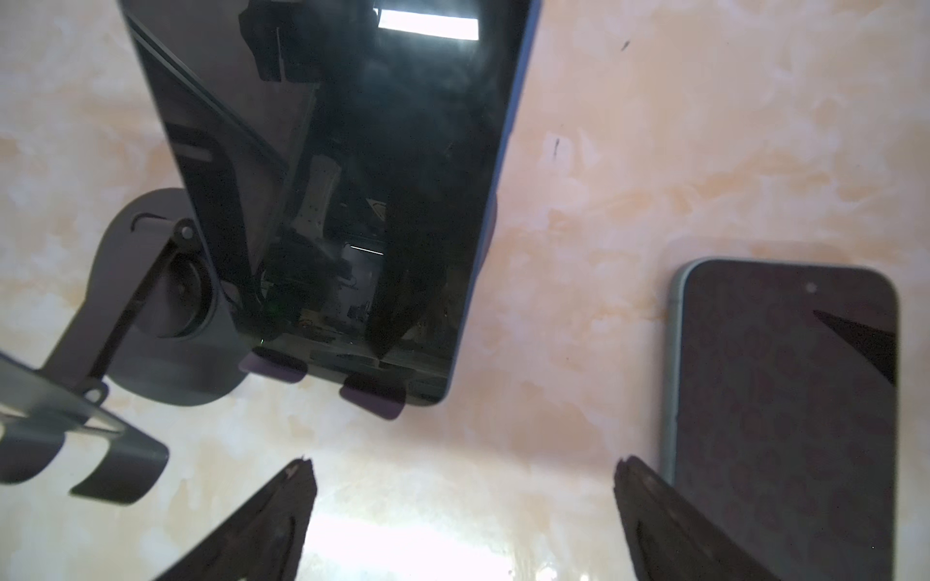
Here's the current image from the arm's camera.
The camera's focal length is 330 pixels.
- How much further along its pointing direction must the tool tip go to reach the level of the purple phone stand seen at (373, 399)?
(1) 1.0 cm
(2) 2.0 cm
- (2) 2.0 cm
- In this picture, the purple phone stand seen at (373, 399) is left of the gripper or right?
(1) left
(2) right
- (1) left
